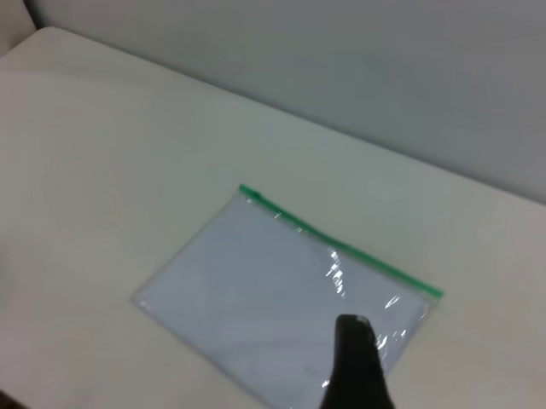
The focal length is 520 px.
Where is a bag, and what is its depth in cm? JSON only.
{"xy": [256, 290], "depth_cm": 66.7}
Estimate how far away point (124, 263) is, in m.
0.699
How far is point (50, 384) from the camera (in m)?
0.607
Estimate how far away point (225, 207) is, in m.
0.747
